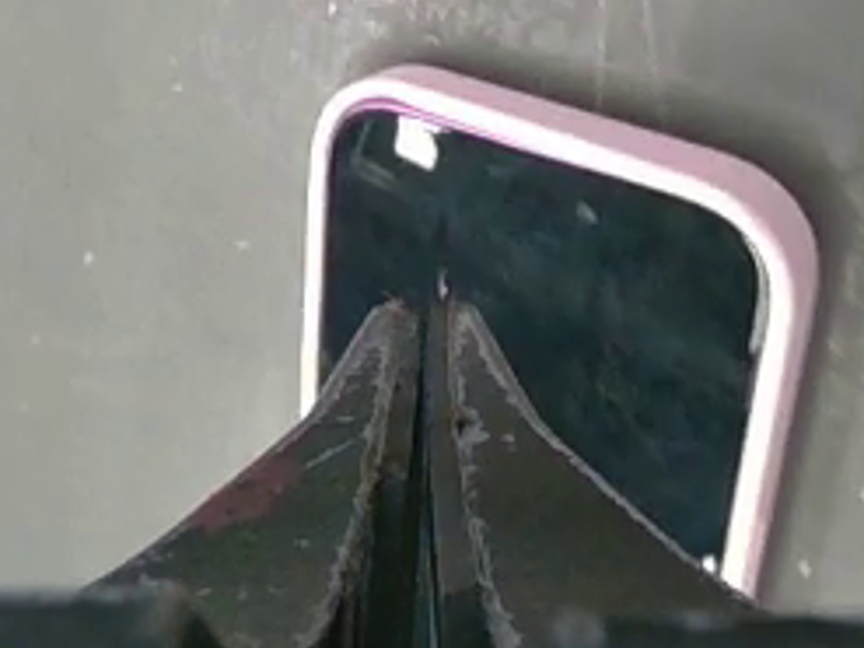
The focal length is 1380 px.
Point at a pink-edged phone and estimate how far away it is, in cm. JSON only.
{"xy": [638, 264], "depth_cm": 18.5}
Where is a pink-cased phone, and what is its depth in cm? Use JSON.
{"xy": [526, 124], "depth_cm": 18.6}
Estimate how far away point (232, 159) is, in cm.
23.0
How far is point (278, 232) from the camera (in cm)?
23.0
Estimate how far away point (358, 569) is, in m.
0.081
